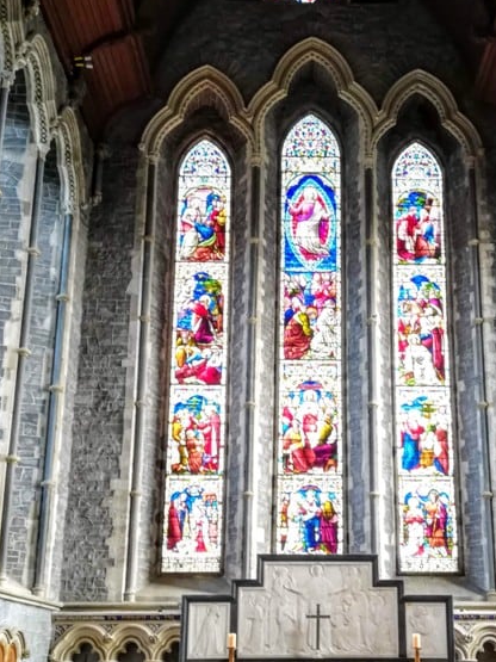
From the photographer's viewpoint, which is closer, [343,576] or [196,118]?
[343,576]

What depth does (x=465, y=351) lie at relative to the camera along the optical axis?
41.4 ft

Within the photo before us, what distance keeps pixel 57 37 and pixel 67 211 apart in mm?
2099

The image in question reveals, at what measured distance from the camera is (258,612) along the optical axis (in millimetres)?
9521

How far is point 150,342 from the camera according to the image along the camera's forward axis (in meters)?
12.7

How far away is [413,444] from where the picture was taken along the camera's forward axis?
1230 centimetres

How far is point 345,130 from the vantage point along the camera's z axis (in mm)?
13997

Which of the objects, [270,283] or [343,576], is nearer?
[343,576]

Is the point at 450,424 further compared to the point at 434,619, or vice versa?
the point at 450,424

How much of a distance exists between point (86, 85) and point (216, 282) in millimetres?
3065

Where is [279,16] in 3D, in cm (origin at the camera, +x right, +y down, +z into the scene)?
(48, -462, 1417)

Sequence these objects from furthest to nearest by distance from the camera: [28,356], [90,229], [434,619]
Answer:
[90,229]
[28,356]
[434,619]

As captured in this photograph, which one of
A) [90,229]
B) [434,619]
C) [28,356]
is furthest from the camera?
[90,229]

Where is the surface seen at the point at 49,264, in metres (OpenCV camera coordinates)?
(-2.49, -0.83, 12.11)

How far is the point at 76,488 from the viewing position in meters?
12.0

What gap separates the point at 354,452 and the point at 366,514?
874 mm

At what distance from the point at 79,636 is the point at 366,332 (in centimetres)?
524

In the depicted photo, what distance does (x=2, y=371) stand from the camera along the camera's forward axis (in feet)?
34.4

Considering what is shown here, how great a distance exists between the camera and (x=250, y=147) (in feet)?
44.2

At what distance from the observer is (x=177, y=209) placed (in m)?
13.7

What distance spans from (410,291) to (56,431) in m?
5.11

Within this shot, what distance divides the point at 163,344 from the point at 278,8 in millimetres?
5335

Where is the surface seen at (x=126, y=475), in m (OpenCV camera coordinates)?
(-1.53, 1.83, 11.95)
